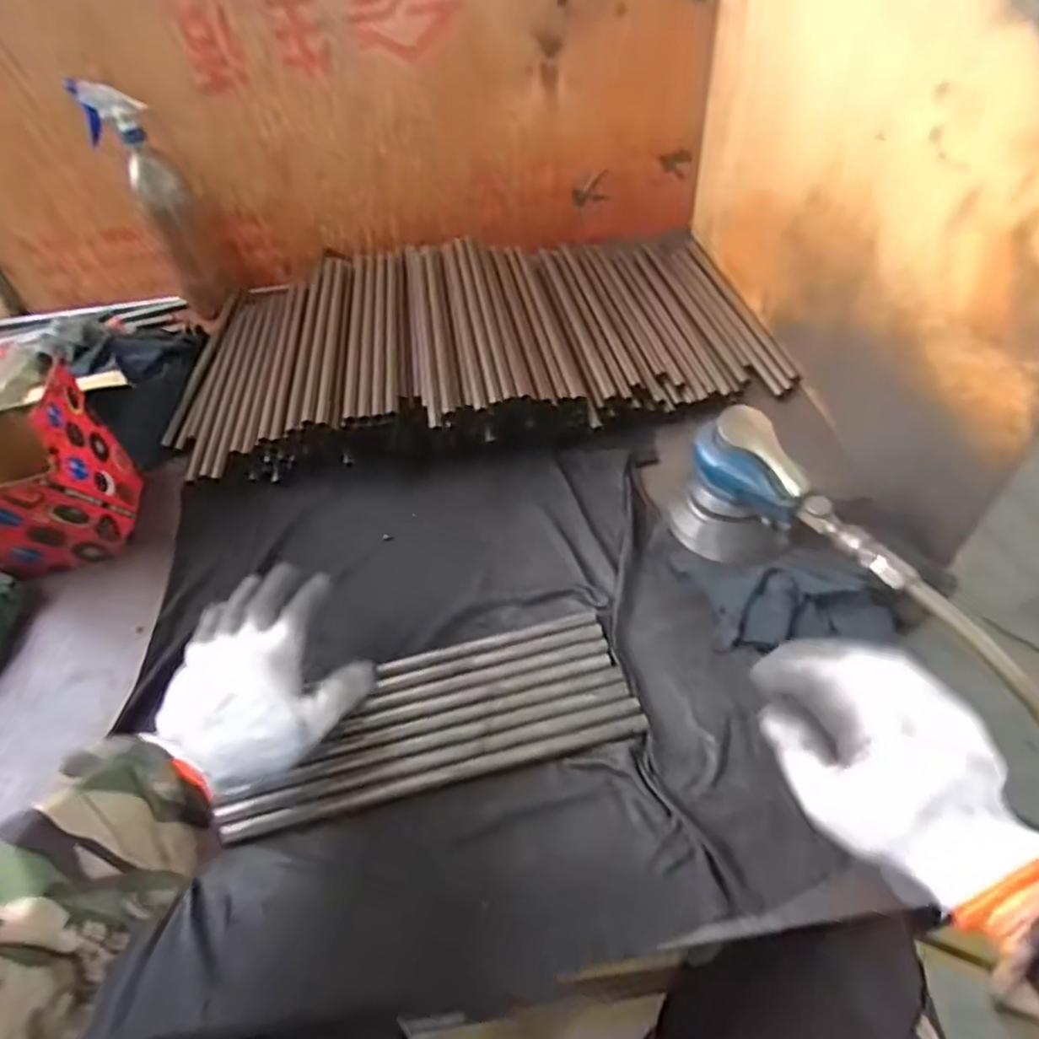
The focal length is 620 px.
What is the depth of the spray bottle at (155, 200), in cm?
87.3
